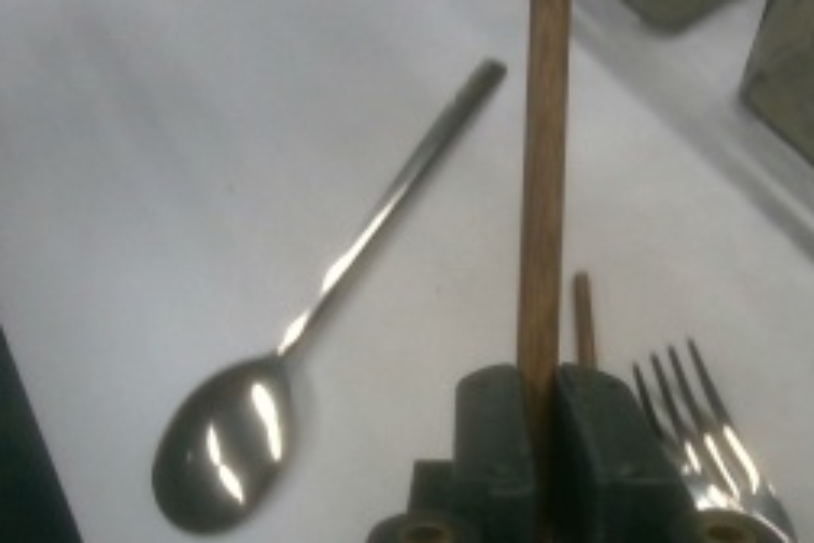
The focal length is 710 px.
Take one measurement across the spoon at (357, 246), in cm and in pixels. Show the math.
Physical span ≈ 17.9 cm
Opposite edges: (174, 522), (478, 65)
Span in pixels = √((478 - 174)² + (522 - 65)²) = 549 px
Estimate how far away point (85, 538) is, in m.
0.192
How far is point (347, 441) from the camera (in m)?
0.198
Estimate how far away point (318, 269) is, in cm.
22.0
